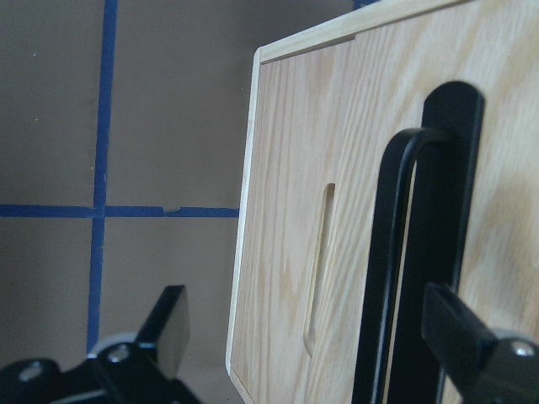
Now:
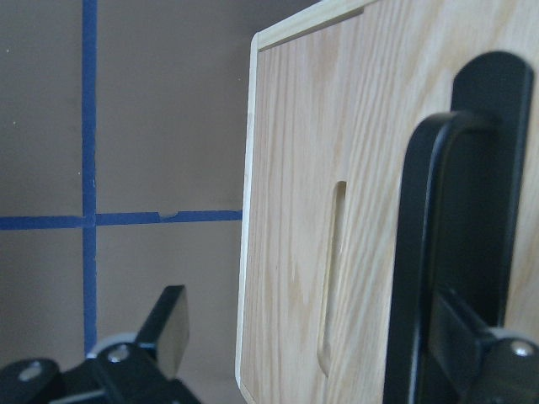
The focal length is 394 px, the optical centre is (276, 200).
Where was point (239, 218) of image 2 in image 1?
[236, 215]
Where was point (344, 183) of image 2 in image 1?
[333, 184]
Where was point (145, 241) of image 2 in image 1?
[149, 233]
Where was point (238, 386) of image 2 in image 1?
[228, 373]
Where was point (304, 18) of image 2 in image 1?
[303, 39]
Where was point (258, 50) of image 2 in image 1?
[261, 63]
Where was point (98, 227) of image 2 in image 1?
[106, 219]
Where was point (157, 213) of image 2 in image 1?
[161, 207]
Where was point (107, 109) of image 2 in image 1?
[120, 111]
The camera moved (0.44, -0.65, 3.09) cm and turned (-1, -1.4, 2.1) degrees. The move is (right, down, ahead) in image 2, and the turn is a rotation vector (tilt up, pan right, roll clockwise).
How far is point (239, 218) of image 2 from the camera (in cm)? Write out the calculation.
Match in image 1: (236, 215)
Lens distortion: small
Without the rotation = (236, 215) rotated by (1, 1.4, -2.1) degrees = (246, 209)
Disparity in y = 209 − 218 = -9 px, too small to triangulate
Estimated depth ≈ 36.6 cm
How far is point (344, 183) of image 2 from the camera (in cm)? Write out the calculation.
Match in image 1: (333, 184)
Lens distortion: small
Without the rotation = (333, 184) rotated by (1, 1.4, -2.1) degrees = (342, 175)
Disparity in y = 175 − 183 = -8 px, too small to triangulate
Estimated depth ≈ 22.1 cm
